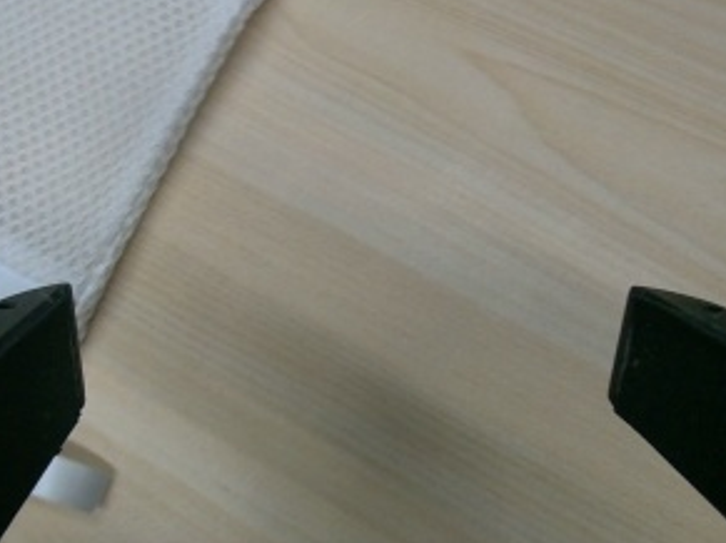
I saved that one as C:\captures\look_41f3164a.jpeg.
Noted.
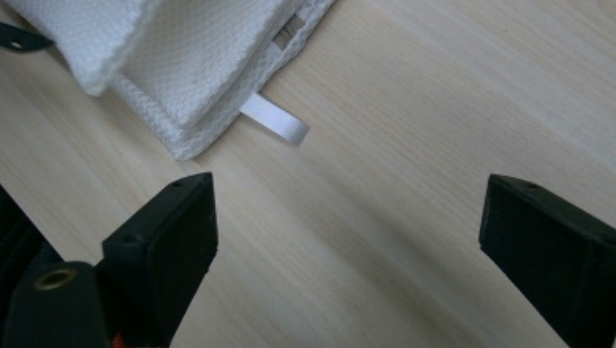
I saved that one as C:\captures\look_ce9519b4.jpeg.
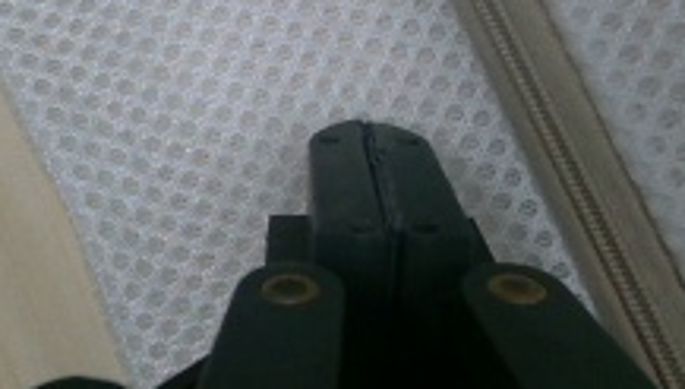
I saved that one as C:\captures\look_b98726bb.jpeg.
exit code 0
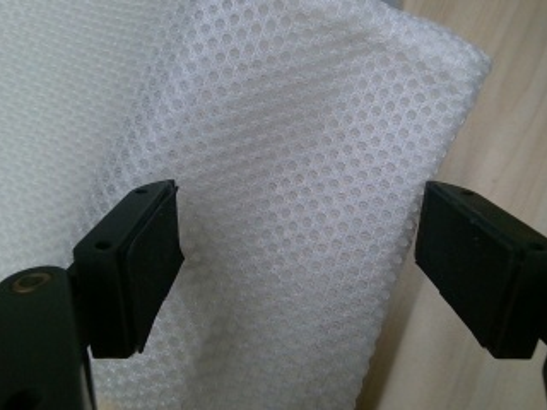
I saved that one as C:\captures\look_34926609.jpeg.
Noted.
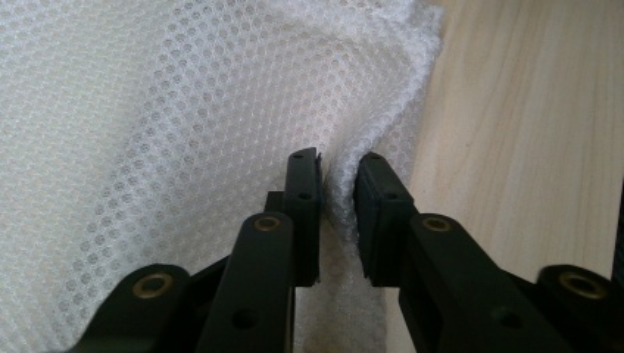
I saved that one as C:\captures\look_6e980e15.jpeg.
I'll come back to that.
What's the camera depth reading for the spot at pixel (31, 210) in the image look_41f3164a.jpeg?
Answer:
15.3 centimetres
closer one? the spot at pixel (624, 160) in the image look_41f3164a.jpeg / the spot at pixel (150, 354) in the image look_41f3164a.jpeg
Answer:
The spot at pixel (150, 354) in the image look_41f3164a.jpeg
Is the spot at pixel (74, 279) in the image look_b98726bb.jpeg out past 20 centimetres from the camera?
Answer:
No
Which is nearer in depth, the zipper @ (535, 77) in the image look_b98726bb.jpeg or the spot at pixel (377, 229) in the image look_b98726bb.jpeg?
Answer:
The spot at pixel (377, 229) in the image look_b98726bb.jpeg
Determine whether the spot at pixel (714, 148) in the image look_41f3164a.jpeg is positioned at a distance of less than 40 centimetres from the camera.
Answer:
Yes
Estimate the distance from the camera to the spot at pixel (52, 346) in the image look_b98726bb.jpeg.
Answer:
12.1 centimetres
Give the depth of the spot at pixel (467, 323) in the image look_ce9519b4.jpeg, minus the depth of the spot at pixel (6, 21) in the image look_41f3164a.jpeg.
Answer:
-3.3 centimetres
